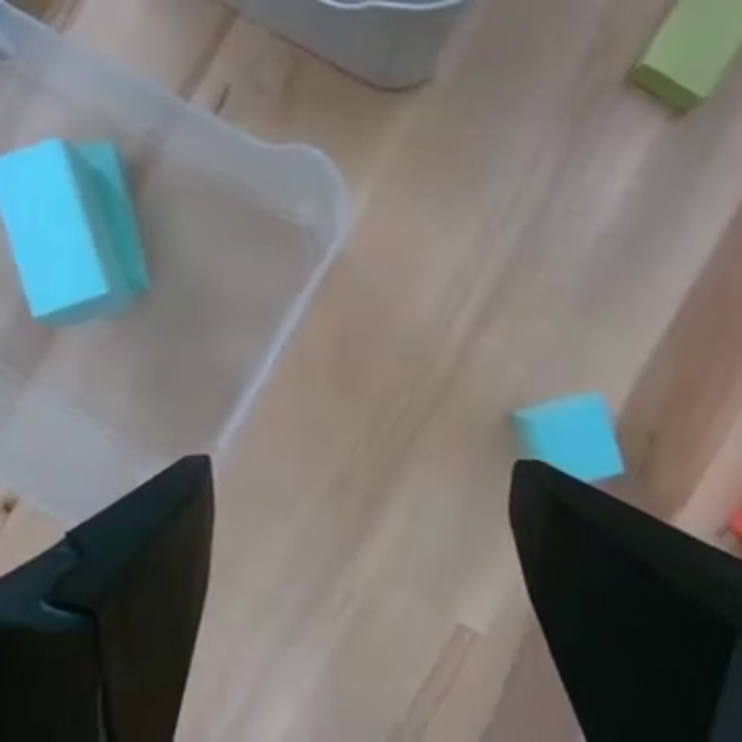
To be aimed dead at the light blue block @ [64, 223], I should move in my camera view up.
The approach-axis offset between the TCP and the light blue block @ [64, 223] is 14.1 cm.
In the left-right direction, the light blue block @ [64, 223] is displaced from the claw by 10.1 cm left.
